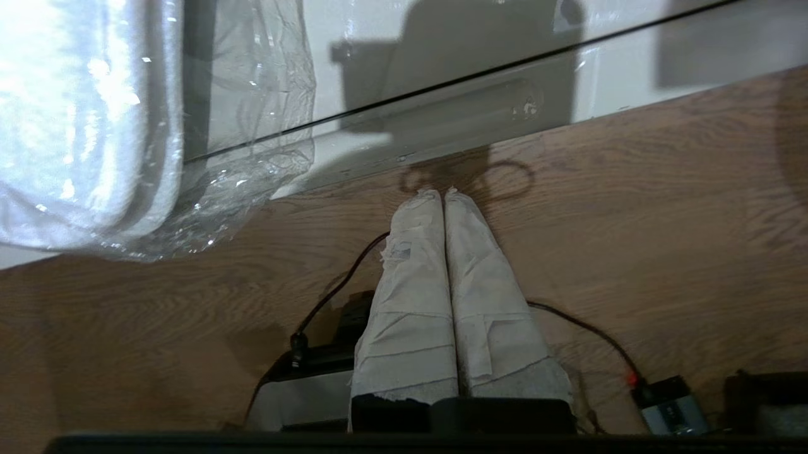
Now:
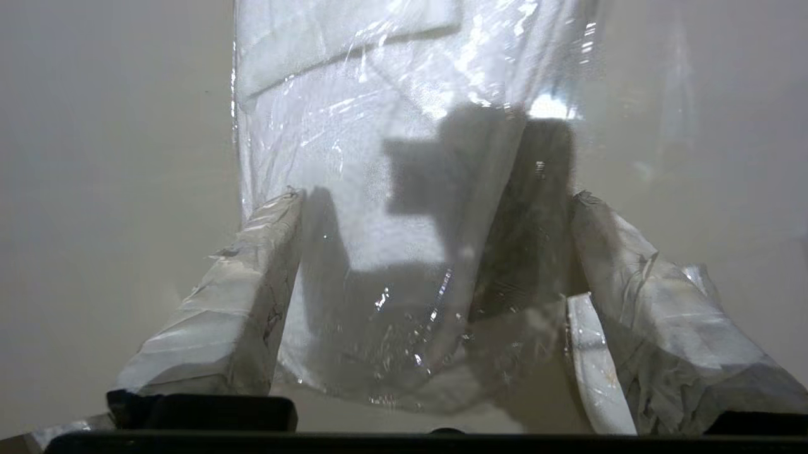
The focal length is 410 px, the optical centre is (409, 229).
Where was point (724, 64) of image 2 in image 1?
out of view
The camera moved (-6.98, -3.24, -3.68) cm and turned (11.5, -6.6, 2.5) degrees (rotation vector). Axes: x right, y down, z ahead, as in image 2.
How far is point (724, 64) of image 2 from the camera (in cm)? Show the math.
In image 1: out of view, so can't triangulate
Depth by eye ≈ 30.3 cm
